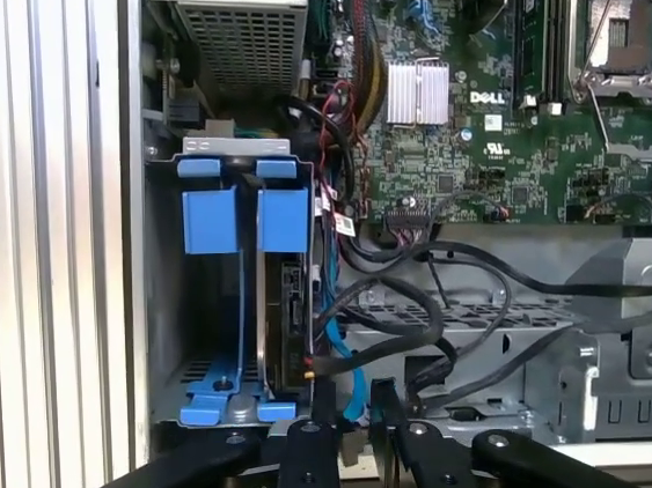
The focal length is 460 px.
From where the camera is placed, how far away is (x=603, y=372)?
275 millimetres

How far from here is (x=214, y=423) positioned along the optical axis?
0.601ft

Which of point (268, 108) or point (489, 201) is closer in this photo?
point (268, 108)

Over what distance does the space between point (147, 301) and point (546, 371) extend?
0.681 ft

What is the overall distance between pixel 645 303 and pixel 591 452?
0.117m

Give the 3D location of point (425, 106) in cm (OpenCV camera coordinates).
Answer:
(7.1, -9.8, 33.3)

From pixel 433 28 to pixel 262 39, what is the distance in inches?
6.16

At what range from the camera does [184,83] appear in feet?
0.704

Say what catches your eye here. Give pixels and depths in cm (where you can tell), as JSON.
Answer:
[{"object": "light blue disk wire", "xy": [358, 394]}, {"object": "green motherboard", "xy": [491, 104], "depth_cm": 34.5}]

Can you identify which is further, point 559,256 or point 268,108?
point 559,256

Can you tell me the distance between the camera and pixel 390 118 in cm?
33.1

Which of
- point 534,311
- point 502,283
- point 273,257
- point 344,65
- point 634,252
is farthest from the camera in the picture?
point 502,283

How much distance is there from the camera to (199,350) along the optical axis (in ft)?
0.952

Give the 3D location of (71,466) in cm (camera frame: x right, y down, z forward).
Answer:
(-18.6, 16.3, 32.2)

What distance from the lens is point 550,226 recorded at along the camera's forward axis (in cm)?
36.7

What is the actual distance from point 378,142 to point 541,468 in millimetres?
269

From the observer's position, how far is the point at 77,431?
32.3cm

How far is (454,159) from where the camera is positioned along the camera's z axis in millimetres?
343
